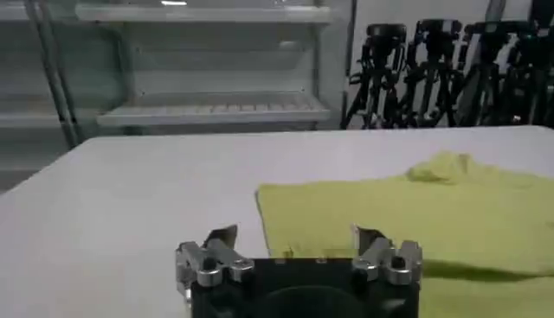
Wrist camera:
What's the 3D distance the shirt seen at (415, 207) to pixel (261, 28)? [m]
Answer: approximately 1.21 m
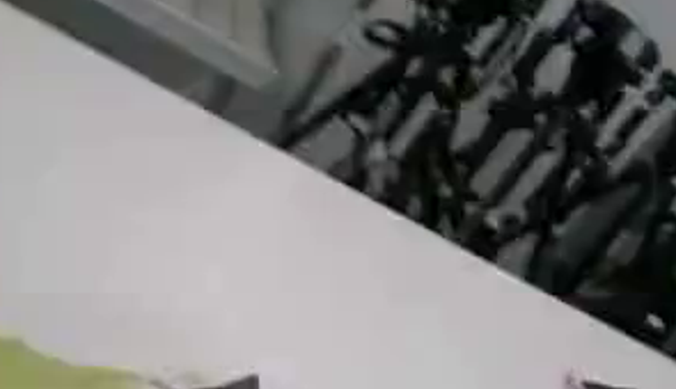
What's the 3D distance pixel (553, 257) to pixel (450, 58)? [m]
Answer: approximately 0.55 m
